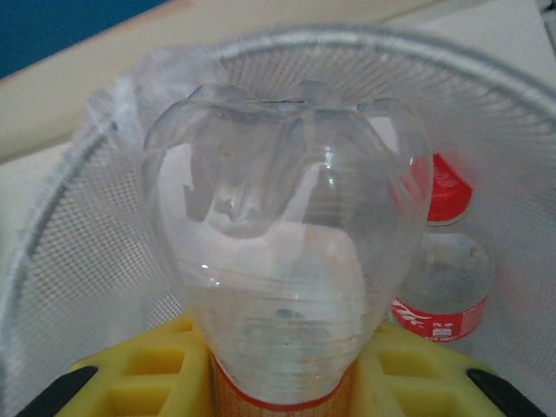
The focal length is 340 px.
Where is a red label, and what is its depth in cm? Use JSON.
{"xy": [439, 327], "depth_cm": 20.1}
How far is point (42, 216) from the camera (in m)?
0.163
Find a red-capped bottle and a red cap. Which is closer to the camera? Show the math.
Red-capped bottle: pixel (439, 303), depth: about 19.0 cm
Red cap: pixel (453, 193), depth: about 14.7 cm
Comparison: 14.7 < 19.0
Answer: red cap
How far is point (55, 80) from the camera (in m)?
0.475
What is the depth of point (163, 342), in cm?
7.2
